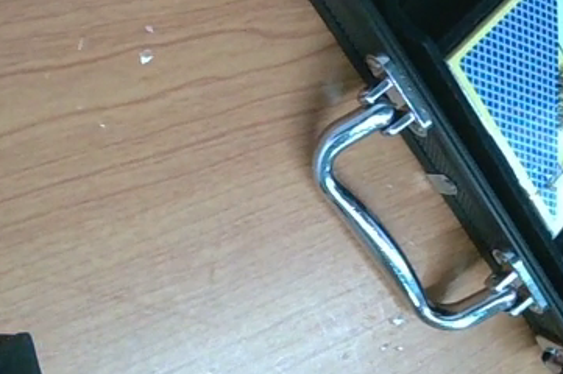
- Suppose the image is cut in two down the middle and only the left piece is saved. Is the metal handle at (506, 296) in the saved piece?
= no
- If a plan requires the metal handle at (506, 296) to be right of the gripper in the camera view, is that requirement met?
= yes
